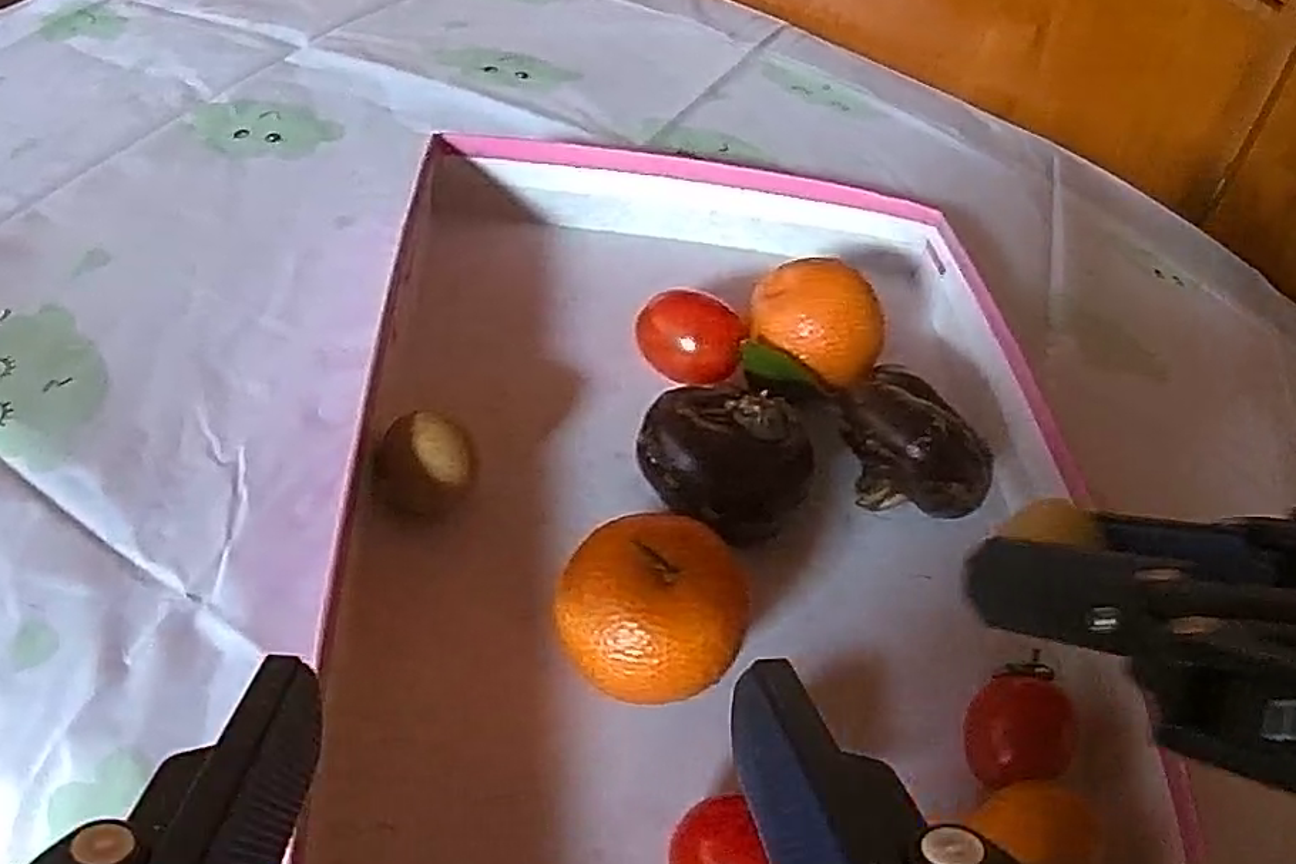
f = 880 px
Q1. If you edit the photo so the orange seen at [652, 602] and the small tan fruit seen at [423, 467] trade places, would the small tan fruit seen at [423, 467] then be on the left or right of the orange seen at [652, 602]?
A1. right

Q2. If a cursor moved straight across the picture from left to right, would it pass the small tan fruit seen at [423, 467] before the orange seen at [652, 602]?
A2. yes

